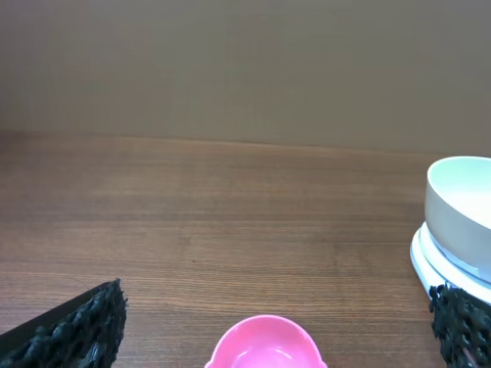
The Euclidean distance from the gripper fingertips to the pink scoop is 7 inches.
